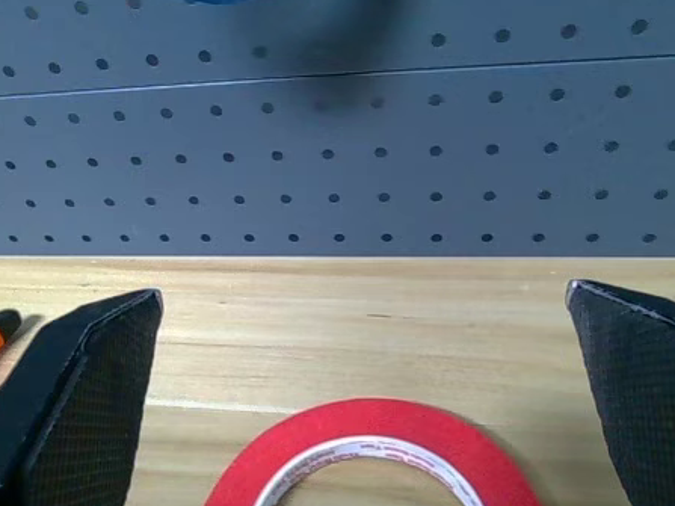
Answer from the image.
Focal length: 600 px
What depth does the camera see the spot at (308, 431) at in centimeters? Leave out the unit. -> 22.0
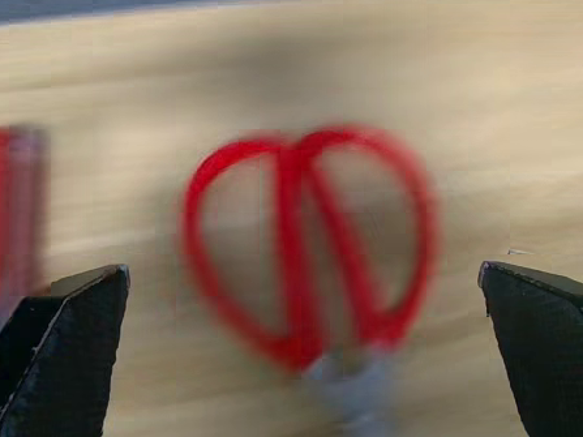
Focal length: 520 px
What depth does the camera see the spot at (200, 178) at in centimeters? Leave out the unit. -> 18.2
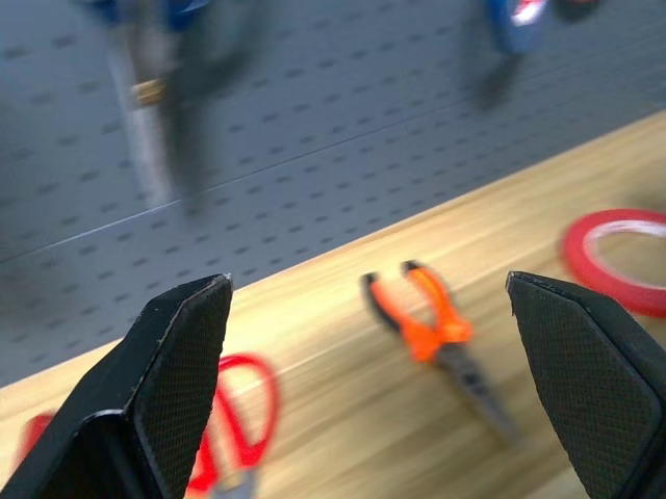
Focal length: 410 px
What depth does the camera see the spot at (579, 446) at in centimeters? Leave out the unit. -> 7.4
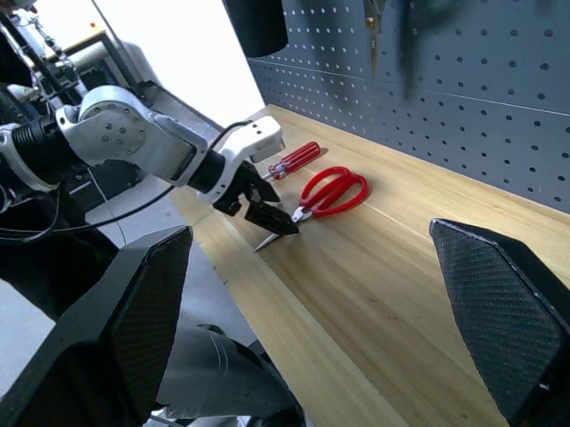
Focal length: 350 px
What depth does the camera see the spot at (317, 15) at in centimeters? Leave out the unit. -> 44.6
